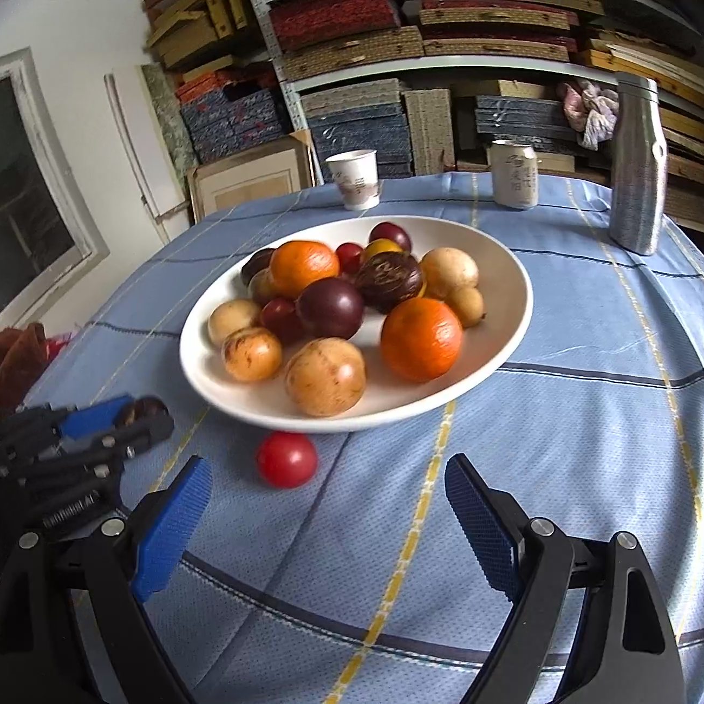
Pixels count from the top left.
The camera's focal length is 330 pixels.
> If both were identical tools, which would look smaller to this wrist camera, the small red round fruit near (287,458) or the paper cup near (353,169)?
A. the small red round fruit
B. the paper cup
B.
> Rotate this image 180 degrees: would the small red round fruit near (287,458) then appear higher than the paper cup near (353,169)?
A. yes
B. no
A.
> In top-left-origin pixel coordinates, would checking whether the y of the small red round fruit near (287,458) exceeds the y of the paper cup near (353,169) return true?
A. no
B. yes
B.
